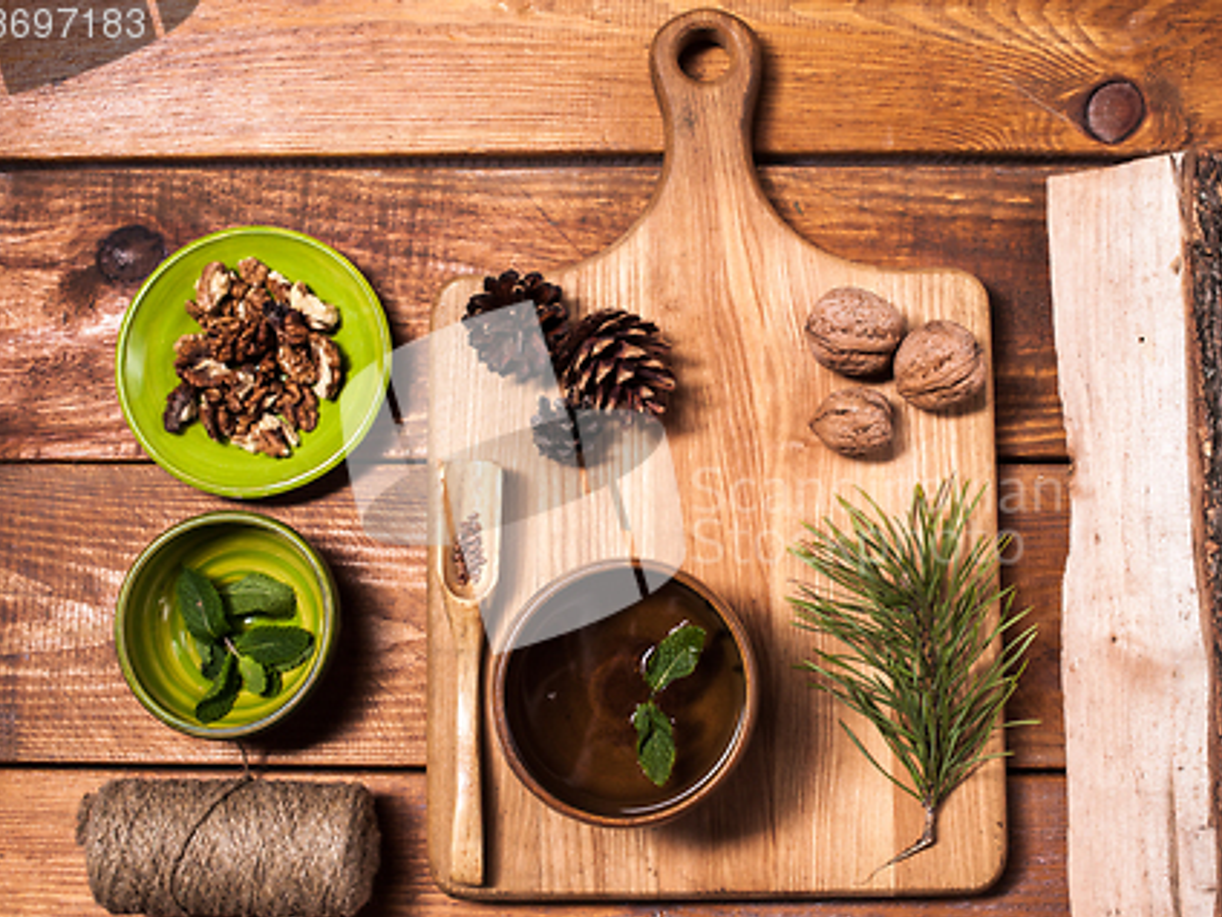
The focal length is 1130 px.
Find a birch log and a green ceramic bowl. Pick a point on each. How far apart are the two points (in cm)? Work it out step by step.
Birch log: pixel (1162, 546), depth ≈ 44.4 cm
Green ceramic bowl: pixel (174, 321), depth ≈ 48.7 cm
Offset in the image plane ≈ 41.9 cm
Depth offset = 48.7 − 44.4 = 4.3 cm
Distance = √(offset in the image plane² + depth offset²) = √(41.9² + 4.3²) = 42.1 cm
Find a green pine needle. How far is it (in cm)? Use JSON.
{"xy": [915, 638], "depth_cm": 44.0}
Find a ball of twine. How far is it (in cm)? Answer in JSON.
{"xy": [232, 849], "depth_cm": 45.3}
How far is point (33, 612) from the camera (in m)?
0.50
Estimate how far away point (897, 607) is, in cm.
44.2
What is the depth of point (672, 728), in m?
0.42
